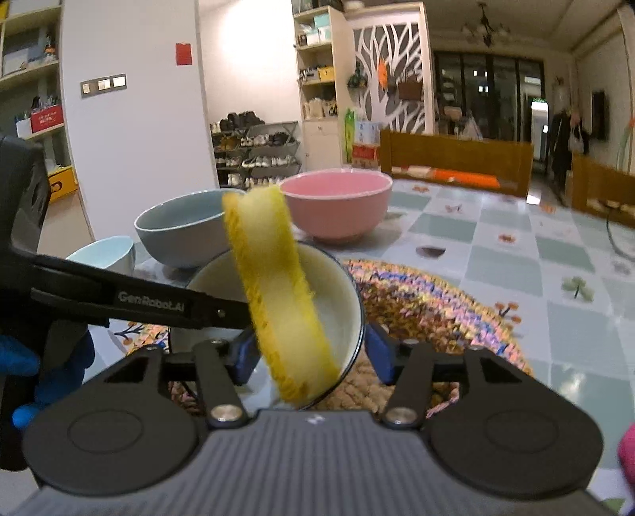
Q: Is the spot at pixel (178,129) at a shallower depth than the spot at pixel (287,115)? (yes/no)
A: yes
Q: How far apart, point to point, are the spot at pixel (178,129) and the spot at pixel (287,115)? No need to be exact.
A: Best guess: 5 ft.
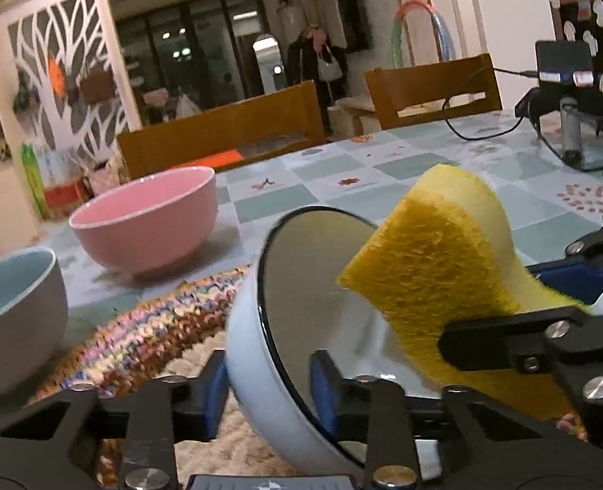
Q: Is the spot at pixel (245,212) at a shallower depth than the spot at pixel (89,179)? (yes/no)
A: yes
Q: How far apart, point to point, are the spot at pixel (442,32) and the spot at pixel (233,425)? No need to be exact.
A: Best guess: 10 ft.
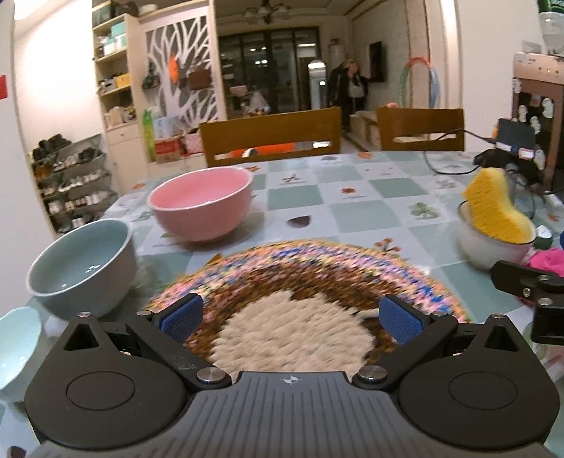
Q: Is the spot at pixel (498,323) at a shallower depth than the spot at pixel (252,11)? (yes/no)
A: yes
Q: How far apart, point to point, are the spot at pixel (76,211) and the spot at pixel (200,12)? No need to be exact.
A: Best guess: 8 ft.
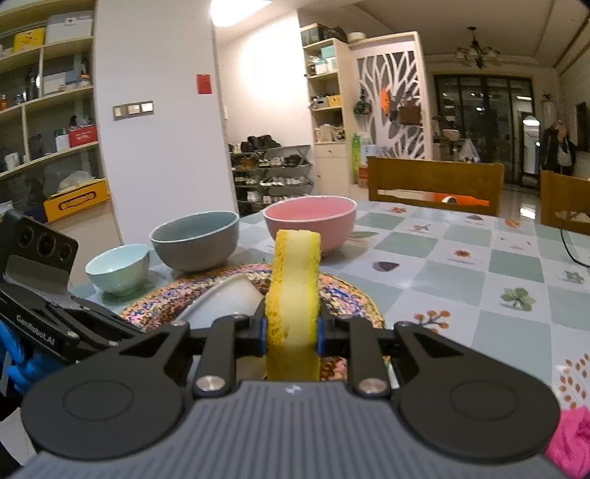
Q: Is the spot at pixel (116,214) at a shallower depth than the spot at pixel (305,34)? (yes/no)
A: yes
Q: How far apart, point to point, are the spot at pixel (305,34) and the spot at pixel (201,55)? No need to be exact.
A: Best guess: 5 ft.
